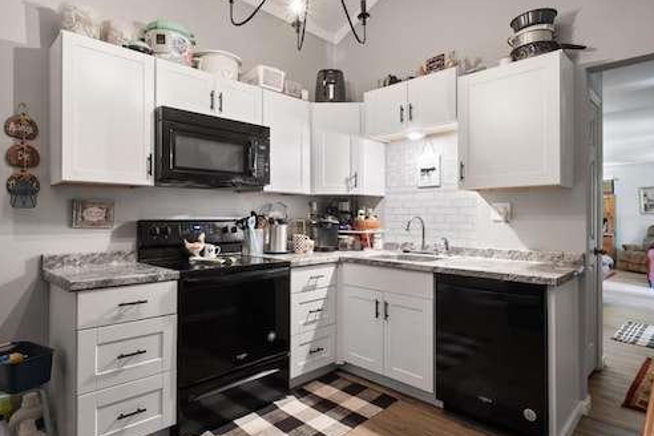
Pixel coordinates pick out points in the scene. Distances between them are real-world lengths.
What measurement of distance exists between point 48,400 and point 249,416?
1095 mm

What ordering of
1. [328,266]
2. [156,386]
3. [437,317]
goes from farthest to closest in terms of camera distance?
[328,266] → [437,317] → [156,386]

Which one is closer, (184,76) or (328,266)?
(184,76)

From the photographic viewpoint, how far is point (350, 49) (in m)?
3.85

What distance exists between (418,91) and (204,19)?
5.67ft

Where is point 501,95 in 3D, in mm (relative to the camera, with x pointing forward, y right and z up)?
(2483, 1119, 789)

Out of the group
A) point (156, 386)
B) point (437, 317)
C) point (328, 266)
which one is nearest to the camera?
point (156, 386)

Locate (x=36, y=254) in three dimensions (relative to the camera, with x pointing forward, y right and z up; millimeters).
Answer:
(2209, -1649, -206)

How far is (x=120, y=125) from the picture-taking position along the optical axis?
87.0 inches

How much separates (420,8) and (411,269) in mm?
2224

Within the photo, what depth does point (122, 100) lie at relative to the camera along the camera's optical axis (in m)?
2.21

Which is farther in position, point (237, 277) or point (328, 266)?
point (328, 266)

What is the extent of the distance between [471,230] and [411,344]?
101cm

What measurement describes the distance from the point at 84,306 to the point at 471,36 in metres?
3.06

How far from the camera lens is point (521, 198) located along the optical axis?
8.98 feet

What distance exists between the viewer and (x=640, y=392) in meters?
2.72

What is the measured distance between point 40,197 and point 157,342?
1097 mm

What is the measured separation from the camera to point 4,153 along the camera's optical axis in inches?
83.5

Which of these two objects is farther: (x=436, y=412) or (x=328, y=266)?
(x=328, y=266)

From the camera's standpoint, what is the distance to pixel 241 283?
2347mm

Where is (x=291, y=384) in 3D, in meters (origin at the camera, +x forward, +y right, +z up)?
(2.74, -0.25, -1.17)

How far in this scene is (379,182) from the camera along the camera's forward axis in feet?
11.5

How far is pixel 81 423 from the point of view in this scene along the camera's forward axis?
1.79 metres
